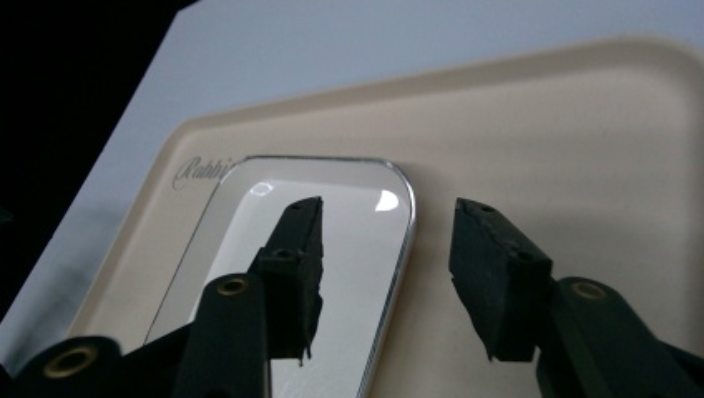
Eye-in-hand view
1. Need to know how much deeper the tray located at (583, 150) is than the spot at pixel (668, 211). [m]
0.022 meters
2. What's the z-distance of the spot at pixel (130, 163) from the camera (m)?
0.410 meters
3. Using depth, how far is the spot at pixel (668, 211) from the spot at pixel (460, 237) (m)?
0.077 meters
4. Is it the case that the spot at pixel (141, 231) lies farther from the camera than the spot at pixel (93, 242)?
no
